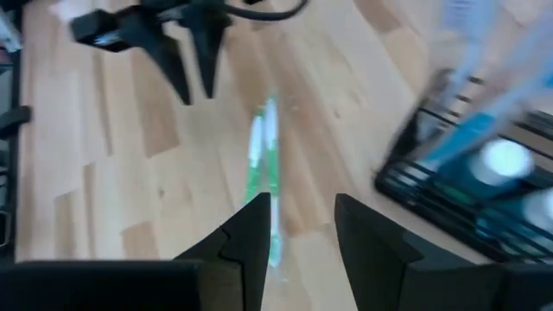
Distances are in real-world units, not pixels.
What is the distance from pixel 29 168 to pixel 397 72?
1.580 feet

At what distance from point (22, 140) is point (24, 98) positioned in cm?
7.5

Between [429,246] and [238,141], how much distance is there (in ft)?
0.89

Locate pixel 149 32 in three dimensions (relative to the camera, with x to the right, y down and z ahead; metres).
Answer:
(-0.110, -0.107, 0.241)

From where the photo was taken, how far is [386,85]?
30.4 cm

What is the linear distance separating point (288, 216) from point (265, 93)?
0.15 metres

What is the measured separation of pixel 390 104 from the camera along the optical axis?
0.30m

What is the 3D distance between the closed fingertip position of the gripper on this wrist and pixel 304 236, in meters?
0.17

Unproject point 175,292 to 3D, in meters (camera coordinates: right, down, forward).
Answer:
(-0.013, 0.017, 0.036)

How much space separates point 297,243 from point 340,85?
17.7 centimetres

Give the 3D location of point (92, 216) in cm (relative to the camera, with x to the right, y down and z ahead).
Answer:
(-21.7, 7.1, 32.8)

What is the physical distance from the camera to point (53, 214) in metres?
0.34

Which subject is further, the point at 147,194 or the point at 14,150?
the point at 14,150

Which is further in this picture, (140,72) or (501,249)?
(140,72)

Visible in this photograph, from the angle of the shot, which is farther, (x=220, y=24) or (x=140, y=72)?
(x=140, y=72)

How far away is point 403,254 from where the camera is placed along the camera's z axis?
2.40 inches

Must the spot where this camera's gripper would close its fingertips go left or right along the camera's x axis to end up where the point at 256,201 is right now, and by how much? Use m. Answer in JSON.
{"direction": "left", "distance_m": 0.018}

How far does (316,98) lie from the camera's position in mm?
317

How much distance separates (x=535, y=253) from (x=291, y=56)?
289 millimetres

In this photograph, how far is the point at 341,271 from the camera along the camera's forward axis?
25.3 centimetres

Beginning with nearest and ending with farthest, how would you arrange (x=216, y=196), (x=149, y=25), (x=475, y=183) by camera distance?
(x=475, y=183)
(x=149, y=25)
(x=216, y=196)

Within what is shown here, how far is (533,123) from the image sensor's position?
0.17m

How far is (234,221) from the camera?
0.08 meters

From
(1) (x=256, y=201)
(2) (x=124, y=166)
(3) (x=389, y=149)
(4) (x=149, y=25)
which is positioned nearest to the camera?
(1) (x=256, y=201)

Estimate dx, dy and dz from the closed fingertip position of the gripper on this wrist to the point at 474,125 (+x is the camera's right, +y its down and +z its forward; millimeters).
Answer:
(101, -36, 48)

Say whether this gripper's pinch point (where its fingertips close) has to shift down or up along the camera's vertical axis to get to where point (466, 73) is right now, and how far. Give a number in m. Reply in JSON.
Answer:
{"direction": "up", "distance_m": 0.062}

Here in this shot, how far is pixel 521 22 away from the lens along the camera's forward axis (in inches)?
11.60
